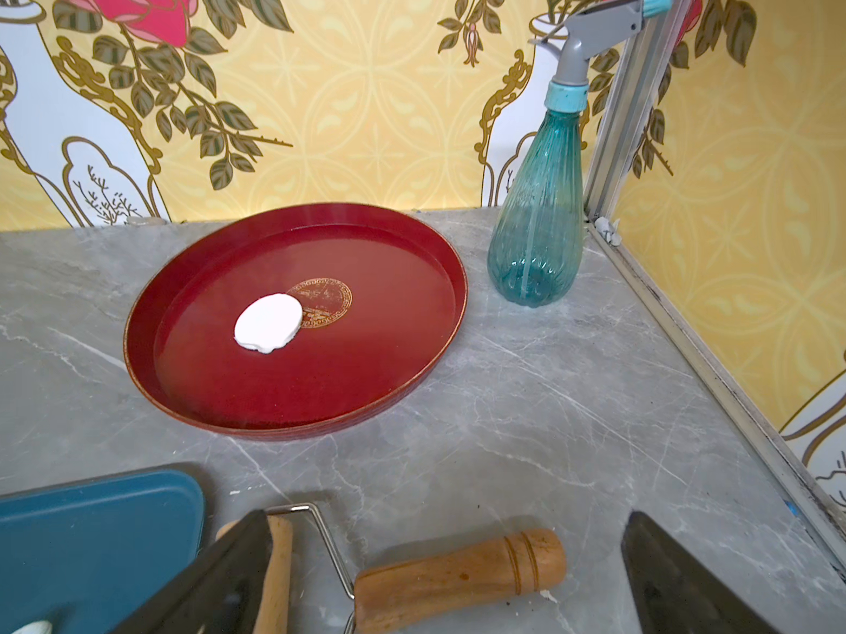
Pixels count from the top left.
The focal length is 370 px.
Q1. Distance from the jaw tips to the blue tray at [63, 555] along the approach axis? [centimeters] No need to be exact. Reply in plain English.
A1. Still 7 centimeters.

Q2. What left-right shift would put the TCP in line with the round red tray at [370, 269]? [centimeters] No need to be exact. Reply in plain English.
A2. My estimate is 8 centimeters left.

Q3. How far should I advance the hand so its fingertips are level with the round red tray at [370, 269]? [centimeters] No need to be exact. Reply in plain English.
A3. 33 centimeters along the approach axis.

Q4. How far are the pincers' tips from the small white dumpling wrapper at [269, 321]? [centimeters] No need to be exact. Reply in plain English.
A4. That's about 30 centimeters.

Q5. You're looking through the wrist camera. How would you move to aim straight at the blue tray at [63, 555]? [centimeters] No need to be exact. Reply in plain English.
A5. Go 22 centimeters left and 12 centimeters down.

